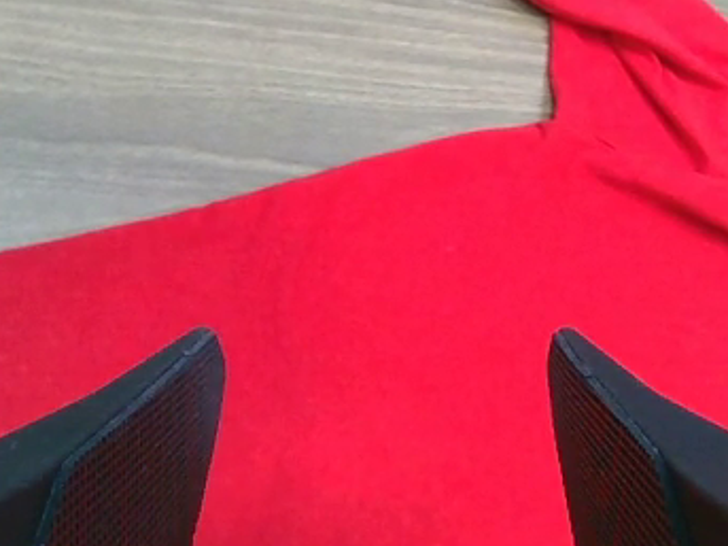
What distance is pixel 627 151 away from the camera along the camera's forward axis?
0.412 m

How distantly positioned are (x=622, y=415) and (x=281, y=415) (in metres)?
0.235

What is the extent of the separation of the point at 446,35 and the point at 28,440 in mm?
343

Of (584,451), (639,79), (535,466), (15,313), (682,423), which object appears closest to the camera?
(682,423)

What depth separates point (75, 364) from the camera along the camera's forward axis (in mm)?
306

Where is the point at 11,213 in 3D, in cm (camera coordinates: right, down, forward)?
(-13.1, -2.2, 31.6)

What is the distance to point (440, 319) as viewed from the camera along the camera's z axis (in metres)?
0.356

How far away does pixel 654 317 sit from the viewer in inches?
15.43

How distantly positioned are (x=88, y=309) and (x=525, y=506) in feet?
0.625

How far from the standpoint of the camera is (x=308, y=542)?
313 millimetres

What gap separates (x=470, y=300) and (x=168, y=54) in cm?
16.6

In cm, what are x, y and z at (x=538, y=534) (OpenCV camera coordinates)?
(7.2, 10.8, 34.3)

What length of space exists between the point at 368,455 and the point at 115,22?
0.206m

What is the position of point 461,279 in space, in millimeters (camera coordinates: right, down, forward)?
(43, 3, 364)

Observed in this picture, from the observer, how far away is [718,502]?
0.072m

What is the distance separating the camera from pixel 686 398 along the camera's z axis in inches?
15.16

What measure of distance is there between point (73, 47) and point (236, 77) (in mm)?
66

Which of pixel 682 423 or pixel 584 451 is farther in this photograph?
pixel 584 451

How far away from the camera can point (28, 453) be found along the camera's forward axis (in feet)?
0.307

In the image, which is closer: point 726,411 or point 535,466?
point 535,466

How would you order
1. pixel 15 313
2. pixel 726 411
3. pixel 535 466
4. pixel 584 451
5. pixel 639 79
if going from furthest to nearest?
pixel 639 79 → pixel 726 411 → pixel 535 466 → pixel 15 313 → pixel 584 451

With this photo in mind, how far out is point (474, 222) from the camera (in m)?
0.375
